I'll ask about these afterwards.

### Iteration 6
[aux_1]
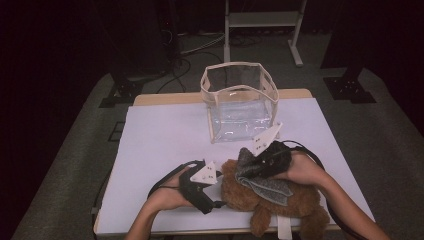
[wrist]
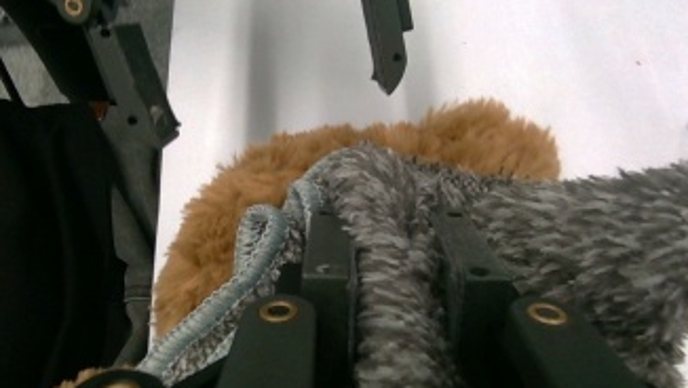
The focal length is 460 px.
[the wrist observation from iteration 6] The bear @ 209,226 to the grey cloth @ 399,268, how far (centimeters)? about 8.9 cm

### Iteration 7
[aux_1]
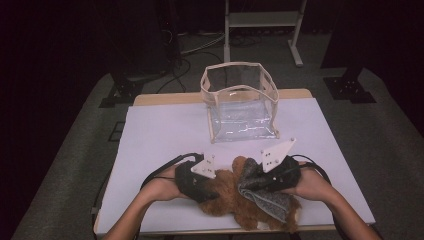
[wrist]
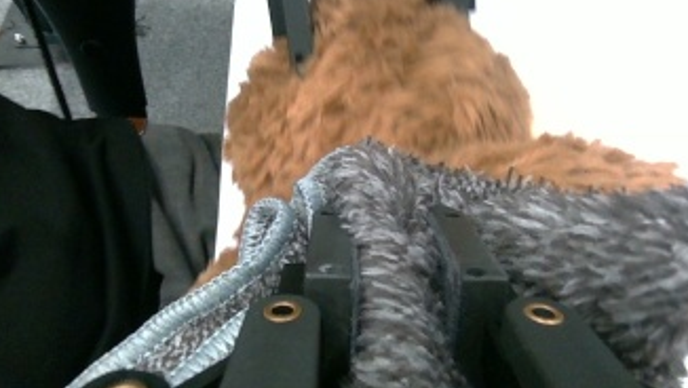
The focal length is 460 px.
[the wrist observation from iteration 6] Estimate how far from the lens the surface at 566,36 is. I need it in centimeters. about 28.3 cm
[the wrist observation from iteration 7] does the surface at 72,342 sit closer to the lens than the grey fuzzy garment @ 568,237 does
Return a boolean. false
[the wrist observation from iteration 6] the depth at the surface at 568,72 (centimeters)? about 27.2 cm
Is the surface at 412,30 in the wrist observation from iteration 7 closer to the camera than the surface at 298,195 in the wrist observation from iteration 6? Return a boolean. false
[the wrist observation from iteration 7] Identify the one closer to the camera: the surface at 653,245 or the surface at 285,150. the surface at 653,245
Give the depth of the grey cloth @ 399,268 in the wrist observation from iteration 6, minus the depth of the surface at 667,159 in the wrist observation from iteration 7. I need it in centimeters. -18.2 cm
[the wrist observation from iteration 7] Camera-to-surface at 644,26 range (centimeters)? about 32.2 cm
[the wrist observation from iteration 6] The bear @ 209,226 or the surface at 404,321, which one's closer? the surface at 404,321
